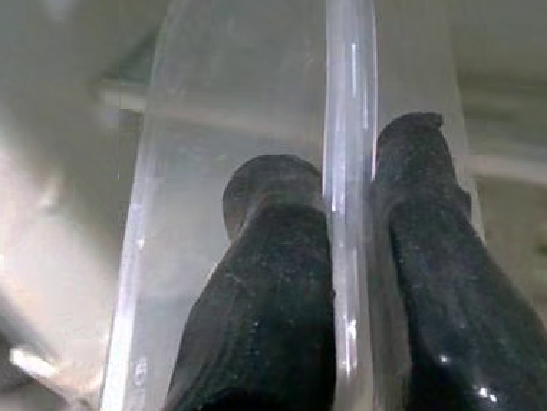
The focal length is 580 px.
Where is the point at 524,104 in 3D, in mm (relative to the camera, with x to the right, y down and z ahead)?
(183, -74, 407)

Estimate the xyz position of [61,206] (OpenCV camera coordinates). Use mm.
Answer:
(-89, 0, 248)

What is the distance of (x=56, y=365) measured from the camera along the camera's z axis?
290 mm

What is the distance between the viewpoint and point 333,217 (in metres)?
0.083

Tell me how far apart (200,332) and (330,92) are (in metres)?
0.047

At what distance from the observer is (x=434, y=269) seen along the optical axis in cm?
6.2

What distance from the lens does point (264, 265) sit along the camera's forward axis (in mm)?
64

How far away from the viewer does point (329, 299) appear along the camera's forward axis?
6.3 centimetres

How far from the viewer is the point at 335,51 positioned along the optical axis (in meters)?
0.094

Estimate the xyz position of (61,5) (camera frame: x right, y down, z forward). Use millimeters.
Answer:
(-84, -79, 224)

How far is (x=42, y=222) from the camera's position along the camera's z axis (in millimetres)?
242

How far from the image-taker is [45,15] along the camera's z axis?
22.0cm

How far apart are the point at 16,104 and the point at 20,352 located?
0.128m

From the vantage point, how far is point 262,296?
61mm
